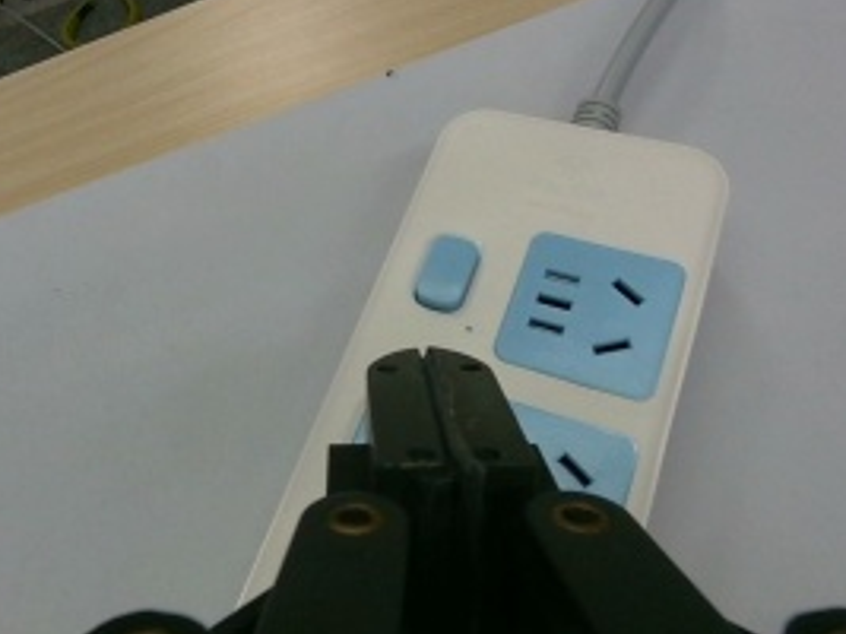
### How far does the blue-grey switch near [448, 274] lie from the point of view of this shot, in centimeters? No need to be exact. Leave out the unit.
16

